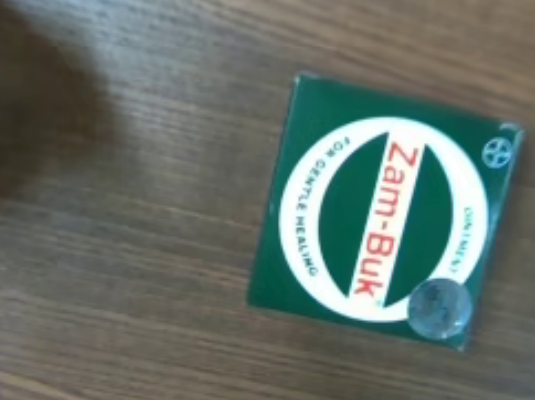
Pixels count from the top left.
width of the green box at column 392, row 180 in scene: 6 cm
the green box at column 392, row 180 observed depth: 19 cm
